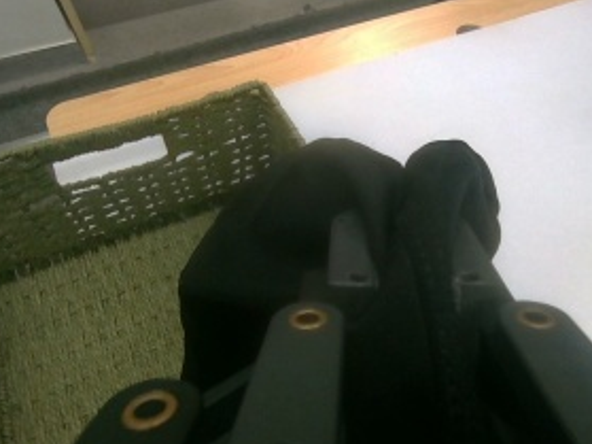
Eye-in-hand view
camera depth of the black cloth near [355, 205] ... 0.111 meters.
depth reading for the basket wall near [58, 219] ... 0.385 meters.
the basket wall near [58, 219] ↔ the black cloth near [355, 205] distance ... 0.339 meters.
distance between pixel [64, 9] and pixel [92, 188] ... 1.251 meters.
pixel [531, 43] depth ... 0.588 meters.
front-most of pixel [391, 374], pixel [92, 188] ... Pixel [391, 374].
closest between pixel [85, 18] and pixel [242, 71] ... Pixel [242, 71].
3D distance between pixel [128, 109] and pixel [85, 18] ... 1.320 meters.
